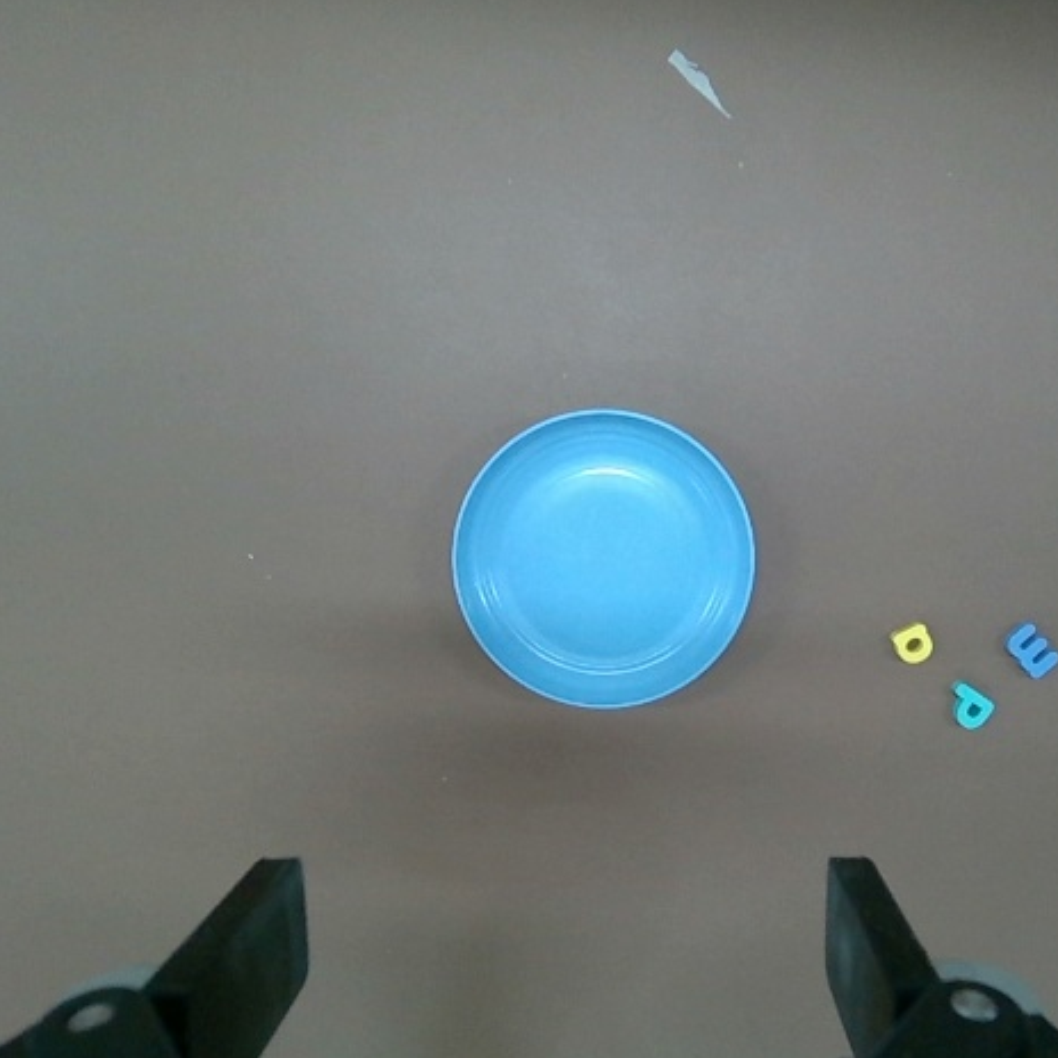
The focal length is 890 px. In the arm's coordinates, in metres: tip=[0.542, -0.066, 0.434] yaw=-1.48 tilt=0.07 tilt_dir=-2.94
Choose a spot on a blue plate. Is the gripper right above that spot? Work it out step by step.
Blue plate: pixel (605, 539)
Spot straight below the gripper: (604, 533)
Offset right in the image ~ 0.000 m
Offset up in the image ~ -0.003 m
Image right, in the arm's axes = (cos(yaw), sin(yaw)) = (cos(-1.48), sin(-1.48)) = (0.091, -0.996)
Image up, in the arm's axes = (-sin(yaw), cos(yaw)) = (0.996, 0.091)
Move = offset right * image right + offset up * image up = 0.000 * (0.091, -0.996) + (-0.003) * (0.996, 0.091) = (-0.003, 0.000) m
Goal = tip + move = (0.542, -0.066) + (-0.003, 0.000) = (0.539, -0.066) m
Distance to move = sqrt((-0.003)**2 + 0.000**2) = 0.003 m
Lined up (within 0.02 m)? 0.003 < 0.02, so yes
